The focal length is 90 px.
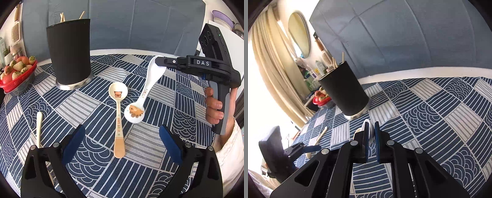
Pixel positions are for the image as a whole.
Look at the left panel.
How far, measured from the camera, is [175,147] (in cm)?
6.9

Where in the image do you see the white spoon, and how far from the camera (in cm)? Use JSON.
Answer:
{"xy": [146, 91], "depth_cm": 16.3}

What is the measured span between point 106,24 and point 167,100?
39.9cm

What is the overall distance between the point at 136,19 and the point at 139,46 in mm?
159

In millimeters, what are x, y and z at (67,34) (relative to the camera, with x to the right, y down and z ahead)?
(-102, -121, 123)

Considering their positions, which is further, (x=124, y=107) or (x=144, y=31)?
(x=144, y=31)

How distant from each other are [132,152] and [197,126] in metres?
0.173

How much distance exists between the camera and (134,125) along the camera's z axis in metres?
0.162

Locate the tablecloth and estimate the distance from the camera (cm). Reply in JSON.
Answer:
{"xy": [152, 152], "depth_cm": 12.9}

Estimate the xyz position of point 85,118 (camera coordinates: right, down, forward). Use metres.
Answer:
(-0.065, 0.035, 0.160)

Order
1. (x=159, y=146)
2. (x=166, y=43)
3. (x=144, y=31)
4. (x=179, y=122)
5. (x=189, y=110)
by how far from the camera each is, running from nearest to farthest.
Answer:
(x=159, y=146), (x=179, y=122), (x=189, y=110), (x=144, y=31), (x=166, y=43)

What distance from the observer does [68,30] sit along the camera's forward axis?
118mm

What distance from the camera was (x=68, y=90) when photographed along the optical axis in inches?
8.01

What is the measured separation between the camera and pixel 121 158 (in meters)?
0.120

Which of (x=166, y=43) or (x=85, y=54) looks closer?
(x=85, y=54)

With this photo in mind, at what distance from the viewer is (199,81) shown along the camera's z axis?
34.1 centimetres

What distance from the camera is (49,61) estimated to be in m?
0.328

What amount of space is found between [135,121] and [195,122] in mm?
163

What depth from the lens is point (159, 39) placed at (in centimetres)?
42.8
